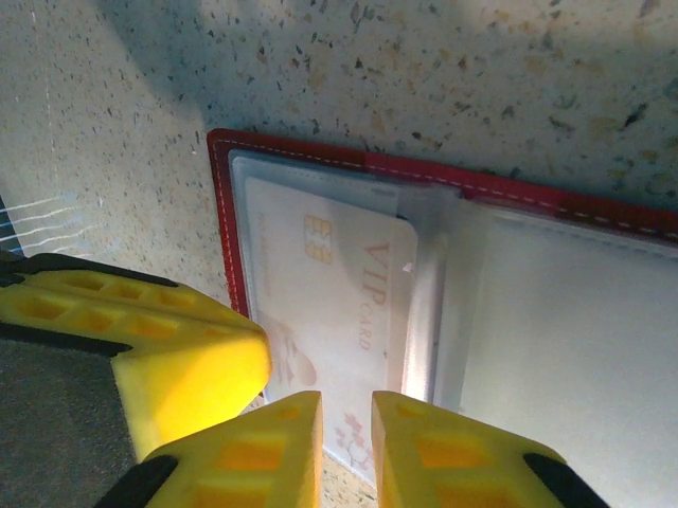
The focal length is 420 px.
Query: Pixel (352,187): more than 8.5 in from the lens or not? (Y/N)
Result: N
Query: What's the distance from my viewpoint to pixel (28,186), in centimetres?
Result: 35.5 cm
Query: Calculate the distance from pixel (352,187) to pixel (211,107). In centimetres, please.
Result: 6.9 cm
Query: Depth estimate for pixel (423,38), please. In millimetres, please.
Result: 78 mm
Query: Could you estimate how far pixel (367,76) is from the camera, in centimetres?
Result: 8.9 cm
